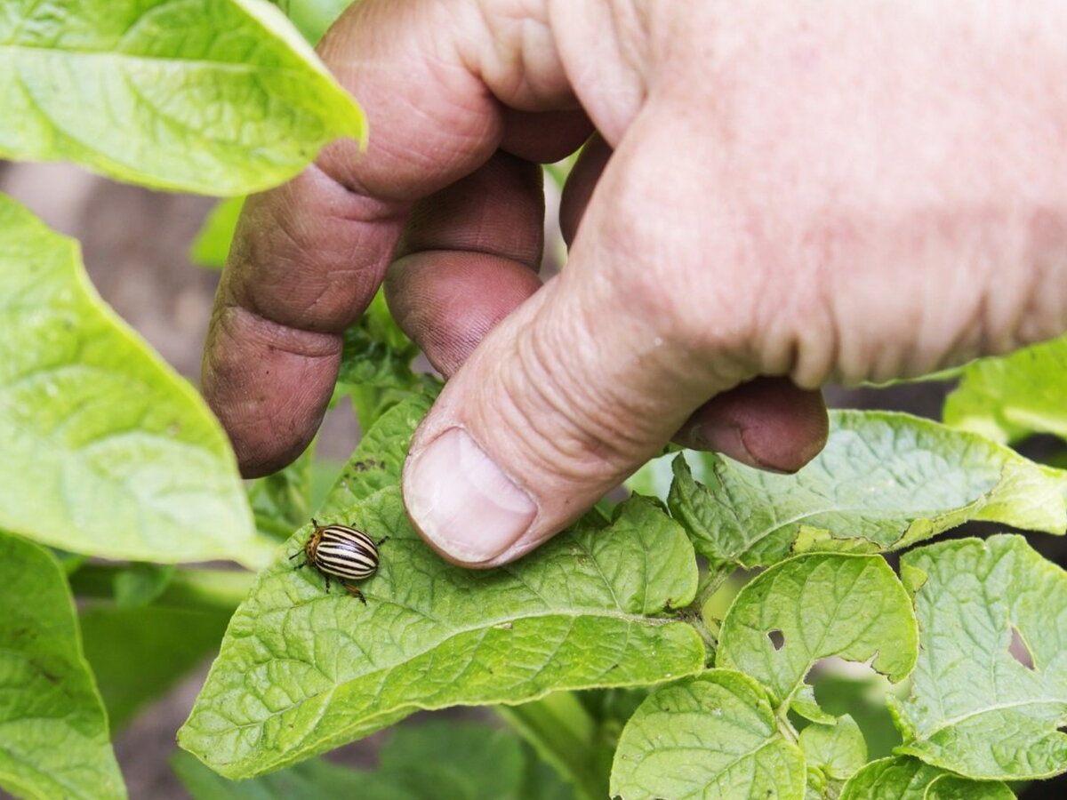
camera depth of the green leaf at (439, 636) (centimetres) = 22
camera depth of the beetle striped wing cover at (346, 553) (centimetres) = 22
